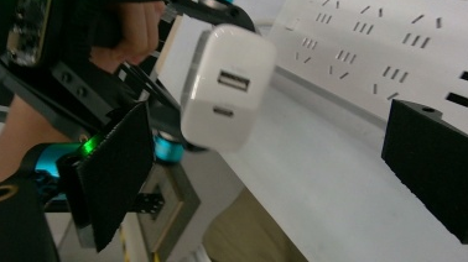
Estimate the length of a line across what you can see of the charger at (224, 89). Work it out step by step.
Physical size ≈ 4.8 cm
Endpoints: (206, 145), (244, 29)
Size in the image = √((244 - 206)² + (145 - 29)²) = 122 px
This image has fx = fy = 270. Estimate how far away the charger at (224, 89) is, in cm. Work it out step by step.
Depth = focal length · physical size / size in the image = 270 · 4.8 / 122 = 10.6 cm
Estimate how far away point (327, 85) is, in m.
0.222
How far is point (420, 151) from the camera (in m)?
0.083
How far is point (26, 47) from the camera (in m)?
0.126
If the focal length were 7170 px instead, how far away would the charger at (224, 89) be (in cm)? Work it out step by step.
Depth = focal length · physical size / size in the image = 7170 · 4.8 / 122 = 282.1 cm
